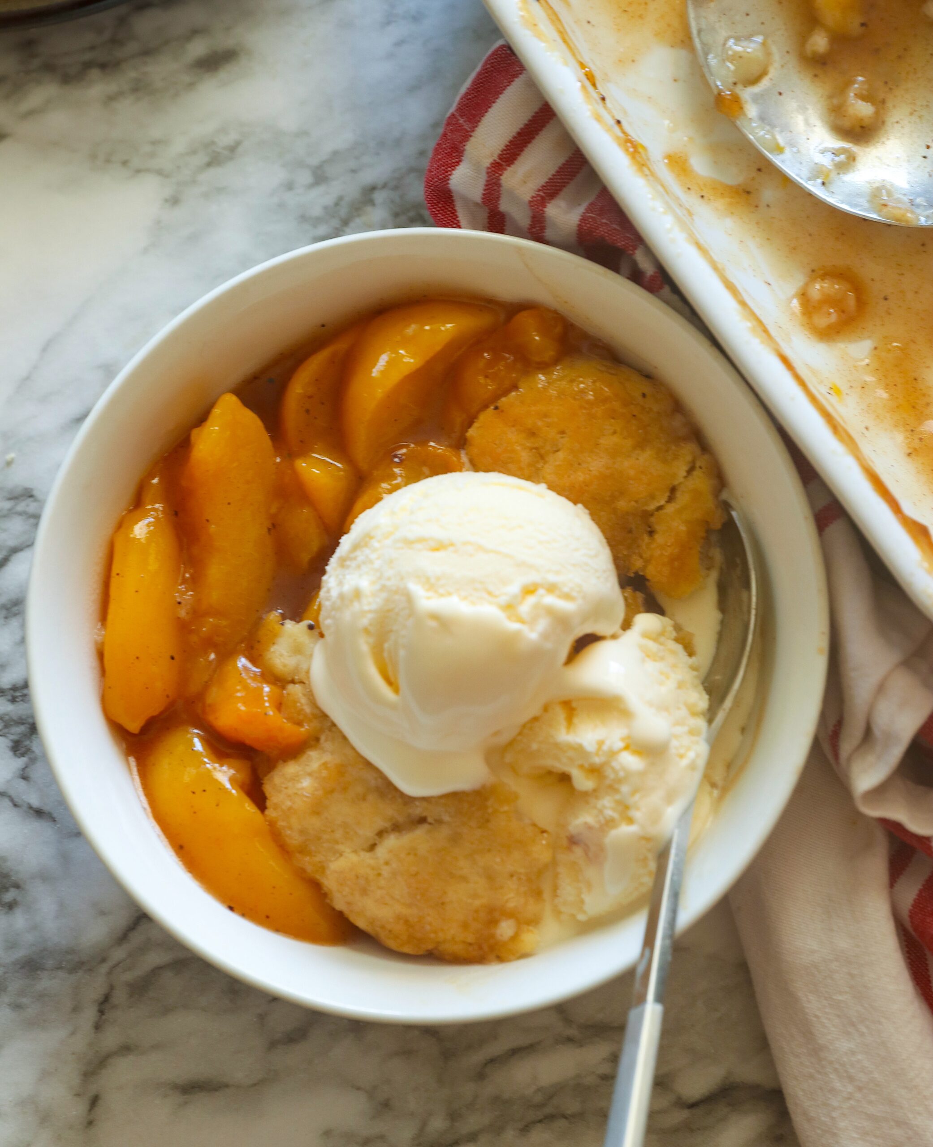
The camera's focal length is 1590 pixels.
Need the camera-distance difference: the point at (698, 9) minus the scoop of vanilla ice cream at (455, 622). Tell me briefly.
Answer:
Looks like 5.1 cm.
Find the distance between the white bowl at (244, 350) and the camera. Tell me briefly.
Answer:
Approximately 33.5 cm.
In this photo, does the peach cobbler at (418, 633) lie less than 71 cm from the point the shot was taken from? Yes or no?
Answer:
yes
